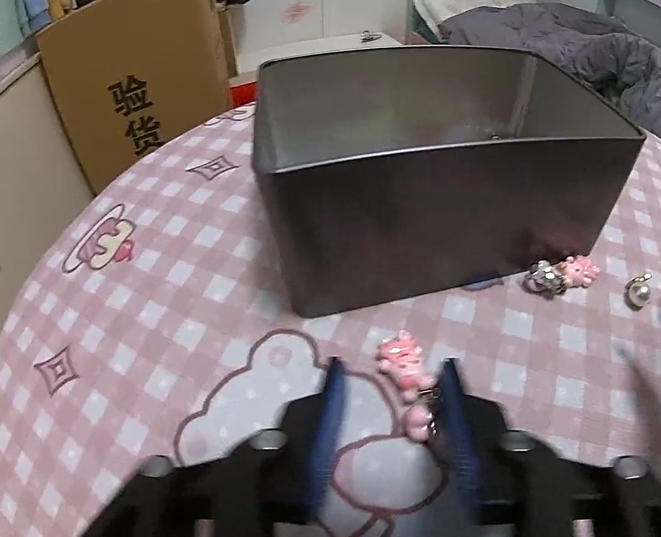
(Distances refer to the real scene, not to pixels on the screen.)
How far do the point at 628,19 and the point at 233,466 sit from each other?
2.402 m

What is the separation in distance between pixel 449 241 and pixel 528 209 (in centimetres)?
3.1

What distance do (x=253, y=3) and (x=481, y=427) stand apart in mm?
1644

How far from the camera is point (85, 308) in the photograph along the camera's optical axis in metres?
0.160

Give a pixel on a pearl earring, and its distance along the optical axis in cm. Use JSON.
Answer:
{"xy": [637, 291], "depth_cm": 12.7}

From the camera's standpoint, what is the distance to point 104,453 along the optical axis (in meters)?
0.114

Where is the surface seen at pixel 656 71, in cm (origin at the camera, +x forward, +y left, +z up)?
(60.1, -80.7, 53.1)

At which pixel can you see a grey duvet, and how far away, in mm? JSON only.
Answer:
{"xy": [637, 70], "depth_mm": 679}

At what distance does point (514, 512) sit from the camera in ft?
0.184

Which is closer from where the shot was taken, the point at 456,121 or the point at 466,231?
the point at 466,231

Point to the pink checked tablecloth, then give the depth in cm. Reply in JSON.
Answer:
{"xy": [146, 328], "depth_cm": 14.9}

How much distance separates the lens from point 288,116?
175 millimetres

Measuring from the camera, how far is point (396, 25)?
4.667 feet

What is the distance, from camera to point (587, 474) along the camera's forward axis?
0.187 ft

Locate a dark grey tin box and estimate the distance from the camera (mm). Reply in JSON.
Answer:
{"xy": [440, 217], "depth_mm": 116}

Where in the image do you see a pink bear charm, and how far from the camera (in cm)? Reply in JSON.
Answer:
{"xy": [404, 370], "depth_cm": 12.5}

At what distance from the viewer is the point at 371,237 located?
0.386ft

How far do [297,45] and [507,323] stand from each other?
1564mm

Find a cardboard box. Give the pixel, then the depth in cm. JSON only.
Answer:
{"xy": [134, 82], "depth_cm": 76.3}

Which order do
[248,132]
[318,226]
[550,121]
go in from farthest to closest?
[248,132], [550,121], [318,226]

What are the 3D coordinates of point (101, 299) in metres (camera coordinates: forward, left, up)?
(0.162, 0.114, -0.014)

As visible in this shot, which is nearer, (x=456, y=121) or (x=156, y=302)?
(x=156, y=302)

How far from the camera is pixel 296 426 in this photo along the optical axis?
8.6 cm
